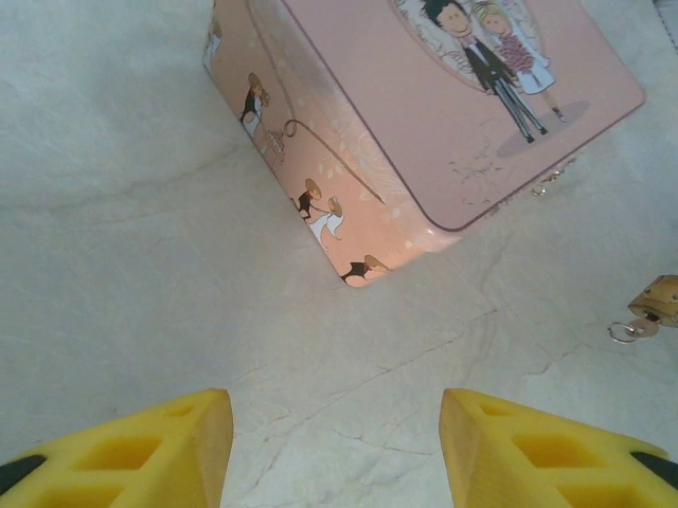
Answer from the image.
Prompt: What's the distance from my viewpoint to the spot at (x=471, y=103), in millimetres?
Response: 204

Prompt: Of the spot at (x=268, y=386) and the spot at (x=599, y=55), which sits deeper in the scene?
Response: spot at (x=599, y=55)

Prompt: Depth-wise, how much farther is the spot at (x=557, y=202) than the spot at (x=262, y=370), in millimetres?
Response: 144

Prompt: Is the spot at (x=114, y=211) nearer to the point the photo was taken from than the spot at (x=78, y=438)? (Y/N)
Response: N.

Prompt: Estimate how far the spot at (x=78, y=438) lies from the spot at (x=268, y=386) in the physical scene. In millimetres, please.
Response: 140

